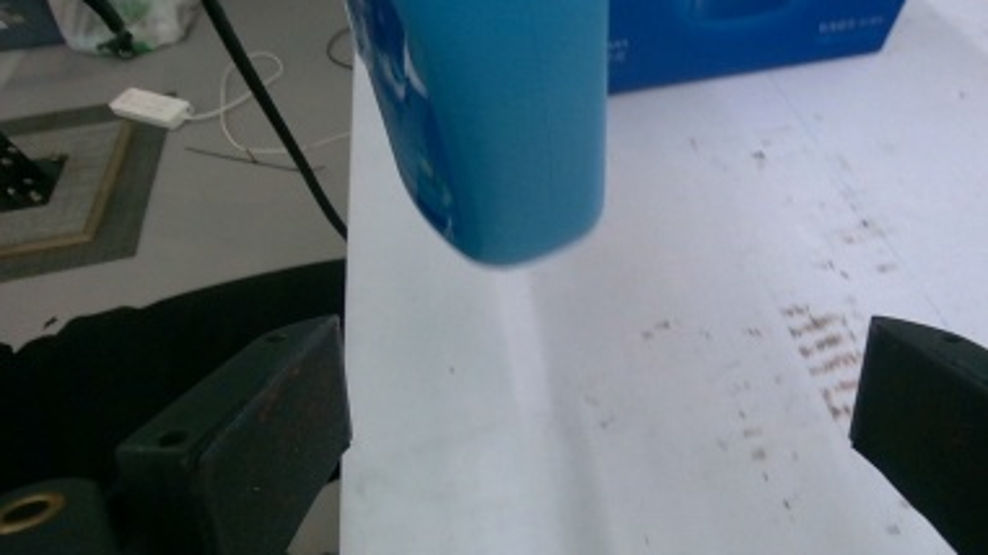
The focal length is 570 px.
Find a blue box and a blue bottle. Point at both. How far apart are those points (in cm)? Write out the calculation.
Blue box: at (683, 37), depth ≈ 36.8 cm
Blue bottle: at (488, 63), depth ≈ 8.1 cm
Offset in the image plane ≈ 17.1 cm
Depth offset = 36.8 − 8.1 = 28.7 cm
Total distance = √(offset in the image plane² + depth offset²) = √(17.1² + 28.7²) = 33.4 cm
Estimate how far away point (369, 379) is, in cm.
28.3
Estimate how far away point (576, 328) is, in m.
0.292
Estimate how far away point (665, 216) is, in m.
0.331
